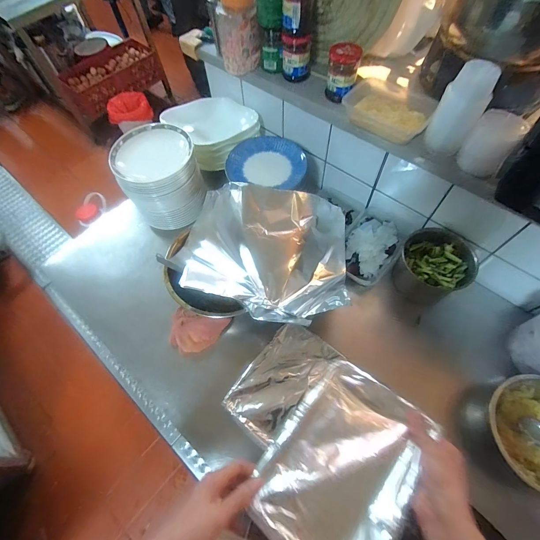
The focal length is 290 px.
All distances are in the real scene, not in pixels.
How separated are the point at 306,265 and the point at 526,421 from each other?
0.515 m

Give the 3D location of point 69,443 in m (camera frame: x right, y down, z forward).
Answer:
(-0.885, 0.765, 1.298)

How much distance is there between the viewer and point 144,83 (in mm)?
2254

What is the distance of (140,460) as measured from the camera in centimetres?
129.3

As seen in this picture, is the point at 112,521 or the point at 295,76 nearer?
the point at 295,76

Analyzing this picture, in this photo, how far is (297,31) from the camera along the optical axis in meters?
0.620

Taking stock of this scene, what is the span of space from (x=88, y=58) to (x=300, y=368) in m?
2.684

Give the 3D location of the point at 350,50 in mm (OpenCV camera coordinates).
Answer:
(162, -439, 588)

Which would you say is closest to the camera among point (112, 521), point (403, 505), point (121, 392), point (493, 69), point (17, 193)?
point (403, 505)

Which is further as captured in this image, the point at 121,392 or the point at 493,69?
the point at 121,392

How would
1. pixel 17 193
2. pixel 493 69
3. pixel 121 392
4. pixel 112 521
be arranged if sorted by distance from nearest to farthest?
pixel 493 69, pixel 112 521, pixel 121 392, pixel 17 193

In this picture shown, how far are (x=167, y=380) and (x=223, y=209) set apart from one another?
41.4cm

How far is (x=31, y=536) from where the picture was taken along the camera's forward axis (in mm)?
1011

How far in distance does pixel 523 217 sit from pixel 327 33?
57.0 centimetres

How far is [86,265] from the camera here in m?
0.808

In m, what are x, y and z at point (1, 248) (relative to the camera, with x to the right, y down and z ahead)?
(-1.565, -0.125, 1.714)

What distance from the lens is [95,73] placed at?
2200 millimetres

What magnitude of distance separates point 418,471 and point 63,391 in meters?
1.534

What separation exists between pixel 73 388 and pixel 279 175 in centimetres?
137.5

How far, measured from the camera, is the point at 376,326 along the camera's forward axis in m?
0.708

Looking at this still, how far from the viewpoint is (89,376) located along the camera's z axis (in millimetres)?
1399

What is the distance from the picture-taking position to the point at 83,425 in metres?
1.339

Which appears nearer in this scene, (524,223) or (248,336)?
(524,223)
